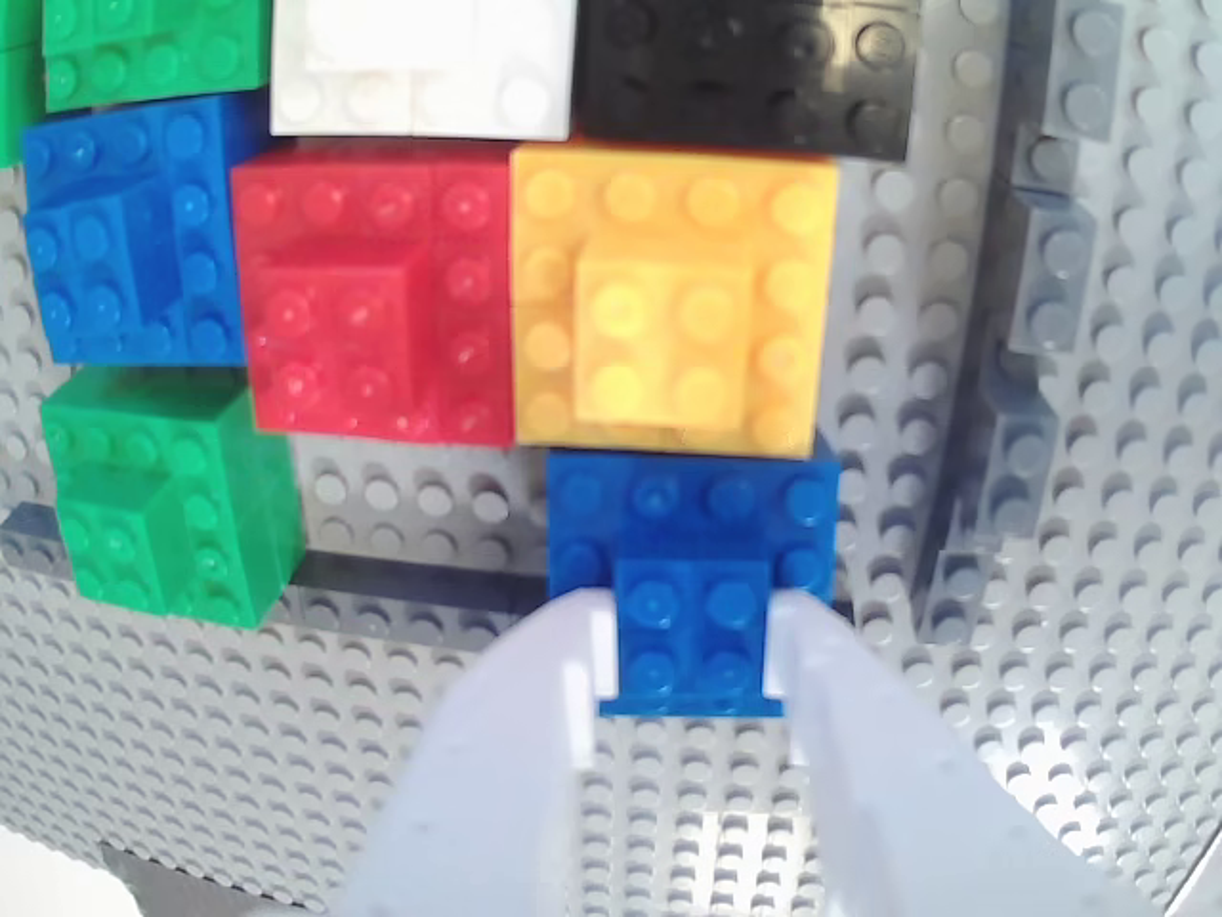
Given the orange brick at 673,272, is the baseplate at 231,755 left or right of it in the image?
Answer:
Left
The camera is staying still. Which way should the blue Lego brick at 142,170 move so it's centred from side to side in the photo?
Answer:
Right
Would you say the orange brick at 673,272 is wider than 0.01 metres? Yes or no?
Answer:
Yes
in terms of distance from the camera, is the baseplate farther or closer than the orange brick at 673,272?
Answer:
Farther
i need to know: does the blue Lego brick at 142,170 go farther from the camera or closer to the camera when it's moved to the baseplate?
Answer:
Farther
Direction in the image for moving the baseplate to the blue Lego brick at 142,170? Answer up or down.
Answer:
Up
